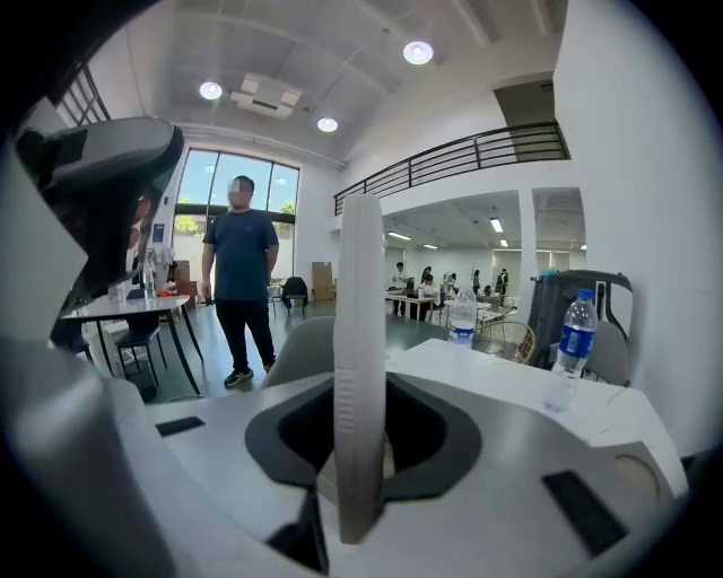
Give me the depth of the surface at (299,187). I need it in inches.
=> 188.1 in
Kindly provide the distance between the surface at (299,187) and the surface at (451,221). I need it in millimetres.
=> 4600 mm
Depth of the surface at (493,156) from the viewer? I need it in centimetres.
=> 211.9 cm
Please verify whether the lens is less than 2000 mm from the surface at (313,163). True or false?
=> false
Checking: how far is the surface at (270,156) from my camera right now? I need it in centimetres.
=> 404.2 cm
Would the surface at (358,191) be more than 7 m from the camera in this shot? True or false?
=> false
